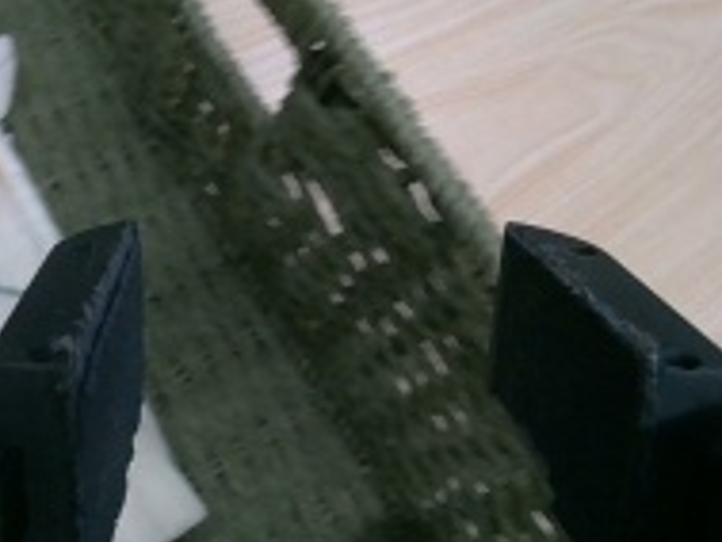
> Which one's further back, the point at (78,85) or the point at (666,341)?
Of the point at (78,85) and the point at (666,341), the more distant from the viewpoint is the point at (78,85).
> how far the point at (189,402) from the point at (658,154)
In the real scene, the point at (189,402) and the point at (658,154) are separated by 21.8 cm, point to point.
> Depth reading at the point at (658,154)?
The camera sees the point at (658,154) at a depth of 34.9 cm.
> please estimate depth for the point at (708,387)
The point at (708,387) sits 7.6 cm from the camera.
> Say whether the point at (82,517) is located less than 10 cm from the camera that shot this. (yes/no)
yes
